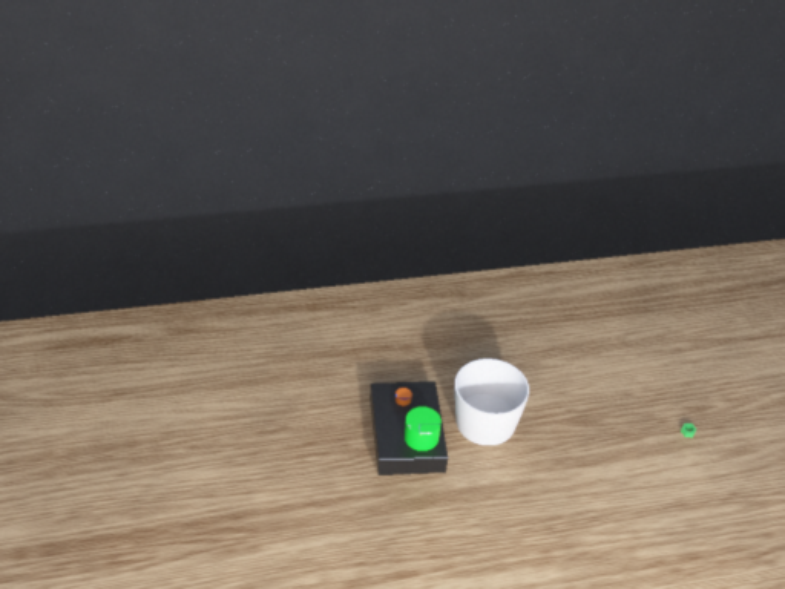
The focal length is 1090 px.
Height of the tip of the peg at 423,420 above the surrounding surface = 24 mm
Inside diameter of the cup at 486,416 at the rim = 69 mm
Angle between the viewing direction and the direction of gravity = 46 deg
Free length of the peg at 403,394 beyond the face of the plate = 8 mm
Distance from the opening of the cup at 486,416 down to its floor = 45 mm
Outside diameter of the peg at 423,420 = 33 mm
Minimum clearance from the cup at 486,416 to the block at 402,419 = 15 mm
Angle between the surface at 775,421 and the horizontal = 0 deg
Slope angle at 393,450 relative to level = 0 deg
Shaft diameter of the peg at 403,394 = 16 mm
